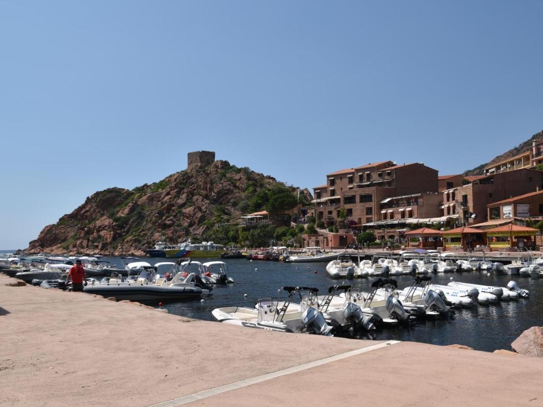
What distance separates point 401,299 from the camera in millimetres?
24113

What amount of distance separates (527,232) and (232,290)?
37.8 metres

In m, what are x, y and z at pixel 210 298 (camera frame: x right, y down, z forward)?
(-4.35, 6.79, 34.24)

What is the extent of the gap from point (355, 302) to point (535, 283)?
2317 centimetres

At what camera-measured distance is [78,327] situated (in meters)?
11.1

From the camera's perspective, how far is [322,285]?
43019mm

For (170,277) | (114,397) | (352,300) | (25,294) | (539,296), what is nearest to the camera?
(114,397)

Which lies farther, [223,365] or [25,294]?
[25,294]

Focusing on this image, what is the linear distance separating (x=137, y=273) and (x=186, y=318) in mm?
34162

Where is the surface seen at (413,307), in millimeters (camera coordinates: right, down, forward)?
(6716, 4941, 22500)

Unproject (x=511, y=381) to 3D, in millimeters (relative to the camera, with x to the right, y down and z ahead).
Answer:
(3322, 2469, 6515)

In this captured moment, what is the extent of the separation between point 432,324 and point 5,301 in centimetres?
1733

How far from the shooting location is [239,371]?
283 inches

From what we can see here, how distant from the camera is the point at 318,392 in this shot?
6.07 metres

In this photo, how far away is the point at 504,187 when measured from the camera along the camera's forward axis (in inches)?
2902

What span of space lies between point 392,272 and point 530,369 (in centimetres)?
4260

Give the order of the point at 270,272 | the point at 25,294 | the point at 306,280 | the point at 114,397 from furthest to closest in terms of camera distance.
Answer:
the point at 270,272 → the point at 306,280 → the point at 25,294 → the point at 114,397

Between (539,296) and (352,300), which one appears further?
(539,296)

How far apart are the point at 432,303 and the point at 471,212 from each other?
54.3 m

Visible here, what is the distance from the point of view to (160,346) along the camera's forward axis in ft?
29.6

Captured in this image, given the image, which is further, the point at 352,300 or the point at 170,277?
the point at 170,277

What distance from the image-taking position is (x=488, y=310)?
25296 mm

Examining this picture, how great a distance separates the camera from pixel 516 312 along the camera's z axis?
24.4m
